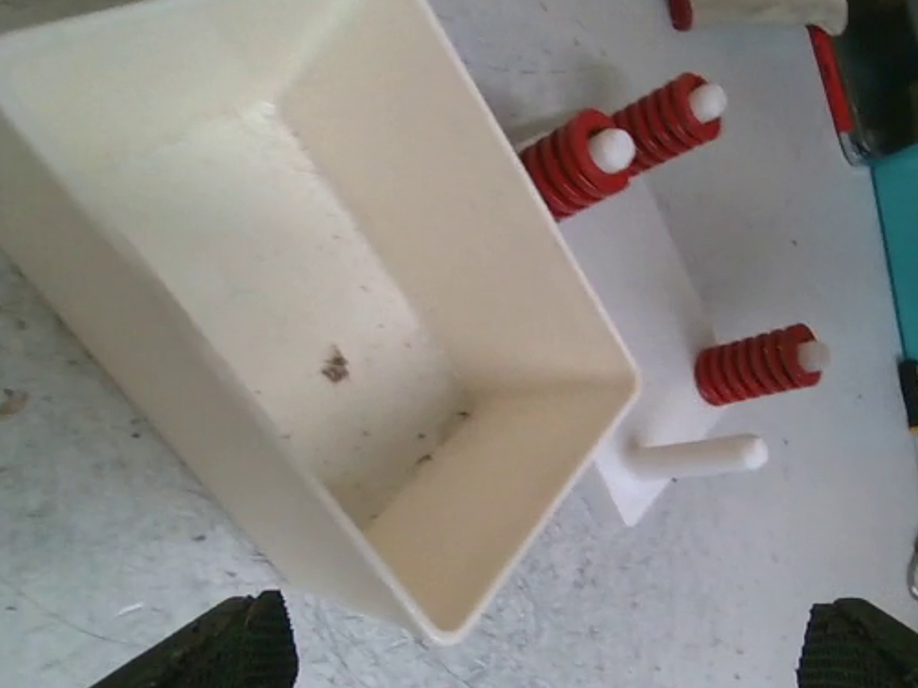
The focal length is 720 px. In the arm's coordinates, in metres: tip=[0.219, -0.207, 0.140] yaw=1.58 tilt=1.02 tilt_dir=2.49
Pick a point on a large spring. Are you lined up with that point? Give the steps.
Large spring: pixel (676, 118)
Going straight down, the gripper lands at: (196, 622)
Offset right in the image ≈ 0.140 m
Offset up in the image ≈ 0.195 m
Image right, in the arm's axes = (cos(yaw), sin(yaw)) = (cos(1.58), sin(1.58)) = (-0.009, 1.000)
Image up, in the arm's axes = (-sin(yaw), cos(yaw)) = (-1.000, -0.009)
Move = offset right × image right + offset up × image up = 0.140 × (-0.009, 1.000) + 0.195 × (-1.000, -0.009) = (-0.196, 0.138) m
Target = tip + move = (0.219, -0.207) + (-0.196, 0.138) = (0.023, -0.069) m
Distance to move = √((-0.196)² + 0.138²) = 0.240 m
Lined up (within 0.02 m)? 0.240 ≥ 0.02, so no
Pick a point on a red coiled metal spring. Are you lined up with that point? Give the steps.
Red coiled metal spring: pixel (757, 366)
Going straight down, the gripper lands at: (196, 622)
Offset right in the image ≈ 0.216 m
Offset up in the image ≈ 0.109 m
Image right, in the arm's axes = (cos(yaw), sin(yaw)) = (cos(1.58), sin(1.58)) = (-0.009, 1.000)
Image up, in the arm's axes = (-sin(yaw), cos(yaw)) = (-1.000, -0.009)
Move = offset right × image right + offset up × image up = 0.216 × (-0.009, 1.000) + 0.109 × (-1.000, -0.009) = (-0.111, 0.215) m
Target = tip + move = (0.219, -0.207) + (-0.111, 0.215) = (0.108, 0.008) m
Distance to move = √((-0.111)² + 0.215²) = 0.242 m
Lined up (within 0.02 m)? 0.242 ≥ 0.02, so no
